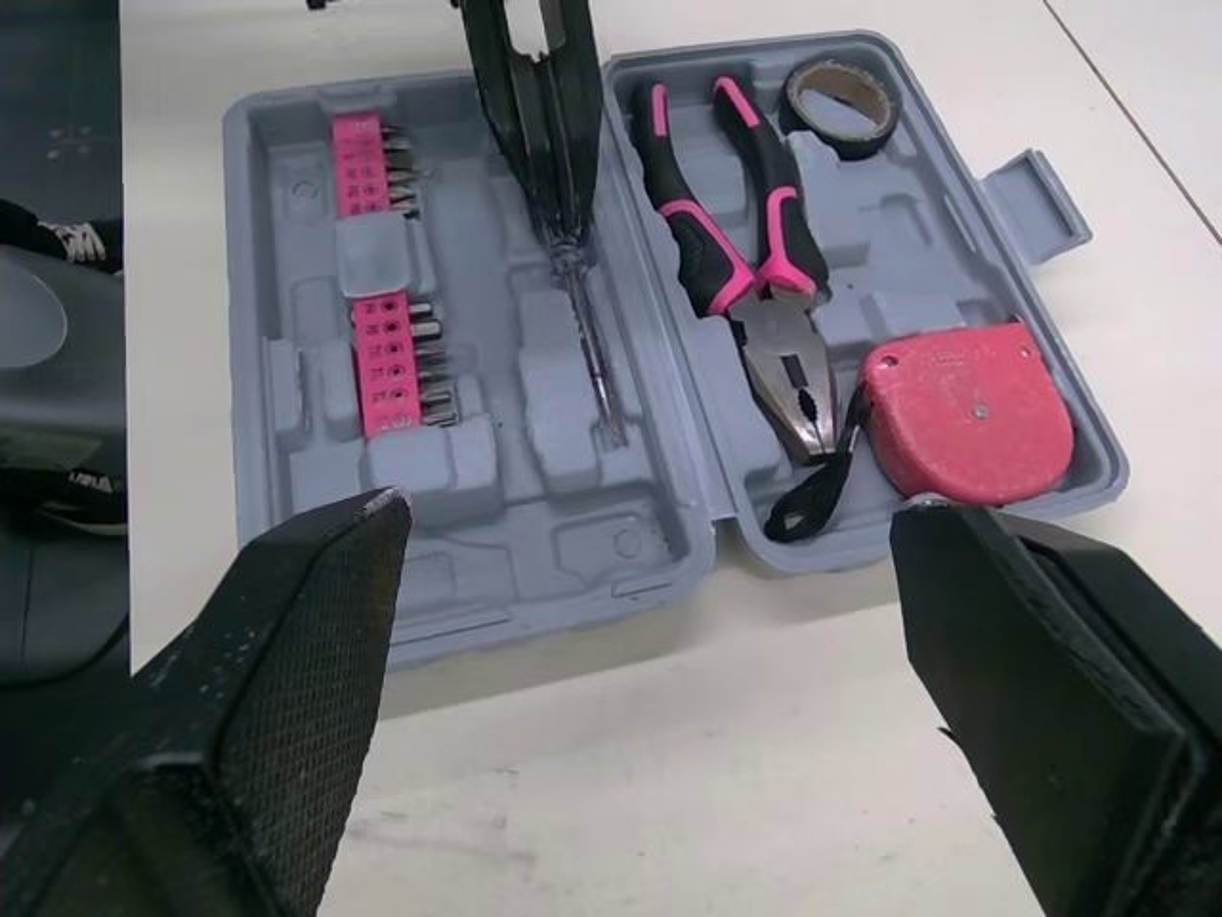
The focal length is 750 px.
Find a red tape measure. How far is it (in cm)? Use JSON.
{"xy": [963, 413], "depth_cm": 21.3}
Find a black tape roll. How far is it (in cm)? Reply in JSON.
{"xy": [841, 100], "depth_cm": 27.4}
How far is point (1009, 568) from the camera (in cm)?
7.3
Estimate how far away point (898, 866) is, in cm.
18.4
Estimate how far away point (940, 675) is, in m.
0.090
